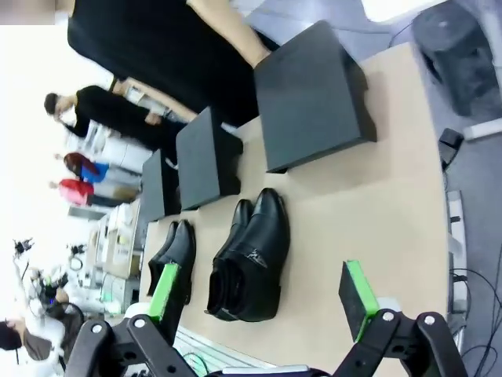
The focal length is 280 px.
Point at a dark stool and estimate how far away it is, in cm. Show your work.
Location: (208, 149)
Opposite edges: (207, 108), (213, 200)
Apparent span = sqrt((213 - 207)**2 + (200 - 108)**2) = 92 px
Actual span ~ 25.2 cm
Distance = focal length * actual span / apparent span = 280 * 25.2 / 92 = 76.7 cm
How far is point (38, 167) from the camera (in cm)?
365.6
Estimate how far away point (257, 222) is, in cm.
57.0
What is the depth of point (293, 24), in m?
2.22
